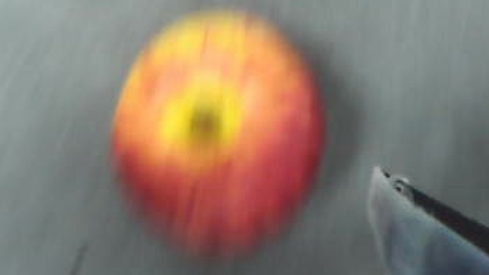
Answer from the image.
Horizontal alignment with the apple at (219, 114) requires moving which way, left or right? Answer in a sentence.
Pretty sure it's right.
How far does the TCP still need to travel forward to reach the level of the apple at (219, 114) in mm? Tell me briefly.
Looks like 55 millimetres.
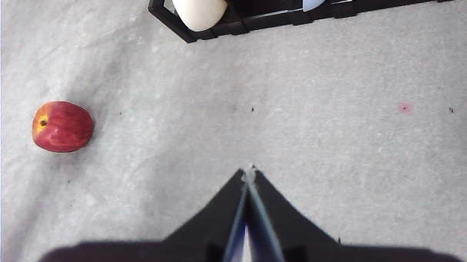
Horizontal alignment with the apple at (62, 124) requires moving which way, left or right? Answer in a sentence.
Pretty sure it's left.
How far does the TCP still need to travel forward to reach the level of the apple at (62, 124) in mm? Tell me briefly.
Looks like 314 millimetres.
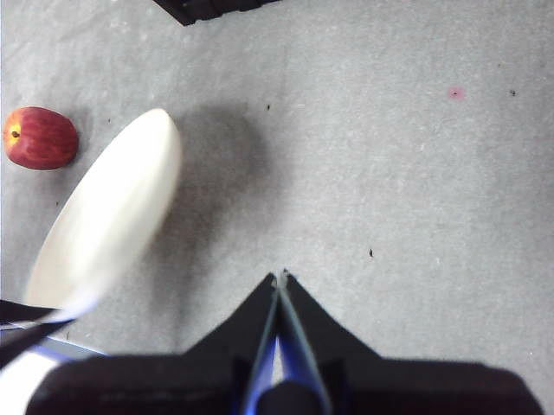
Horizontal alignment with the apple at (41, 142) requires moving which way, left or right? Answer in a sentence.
Pretty sure it's left.
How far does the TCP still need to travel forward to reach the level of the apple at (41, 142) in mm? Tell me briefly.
Looks like 316 millimetres.
